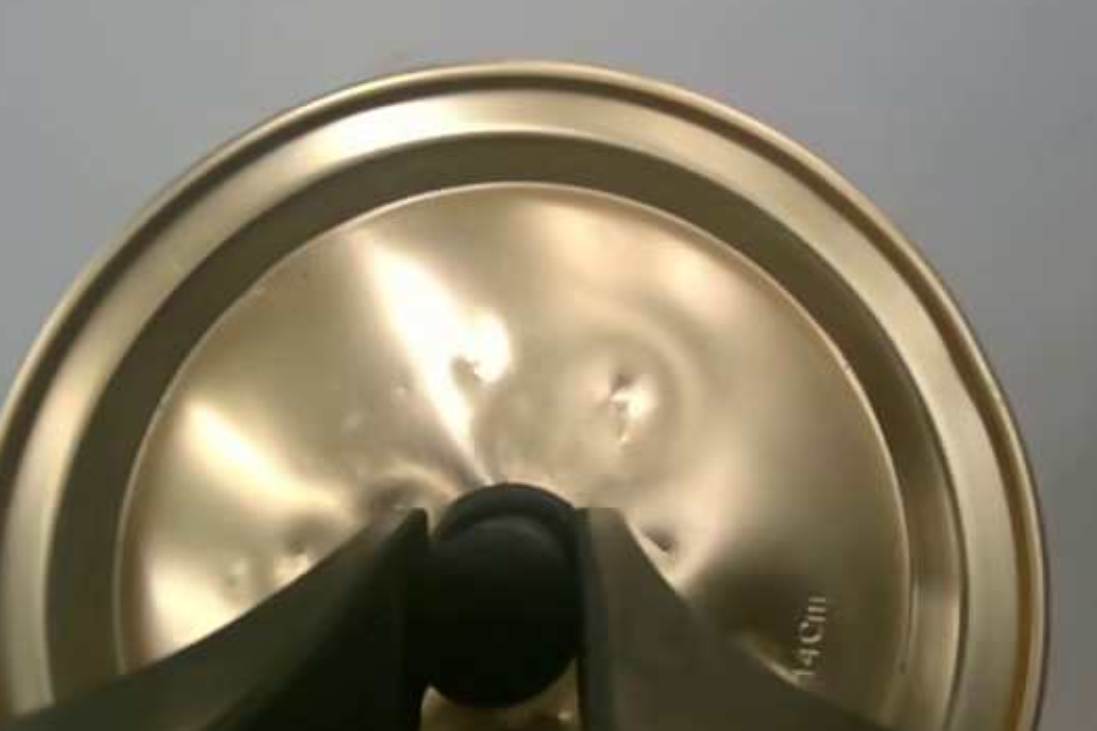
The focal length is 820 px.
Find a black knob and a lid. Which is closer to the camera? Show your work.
Black knob: at (498, 623), depth ~ 11.3 cm
Lid: at (533, 318), depth ~ 14.0 cm
Compare the depths: 11.3 < 14.0
Closer: black knob
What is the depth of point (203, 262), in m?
0.136
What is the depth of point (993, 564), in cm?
13.1
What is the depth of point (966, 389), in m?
0.132
